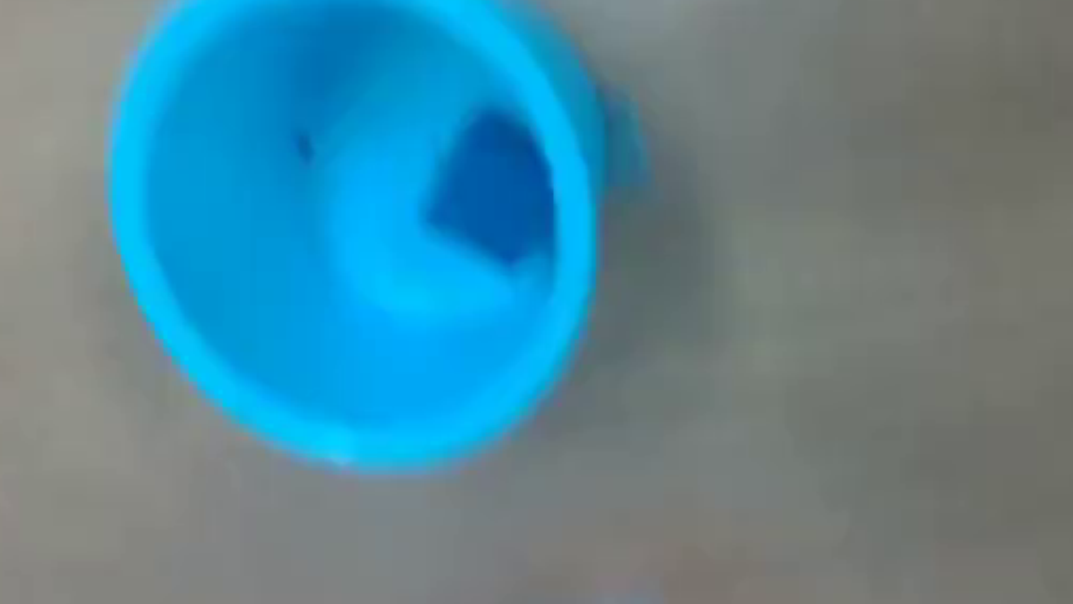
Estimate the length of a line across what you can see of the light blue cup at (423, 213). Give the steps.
True size: about 10.1 cm
Edge pixels: (111, 184), (595, 229)
Size in the image = sqrt((595 - 111)^2 + (229 - 184)^2) = 486 px
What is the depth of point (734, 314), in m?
0.32
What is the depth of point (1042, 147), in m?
0.29
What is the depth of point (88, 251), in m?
0.35
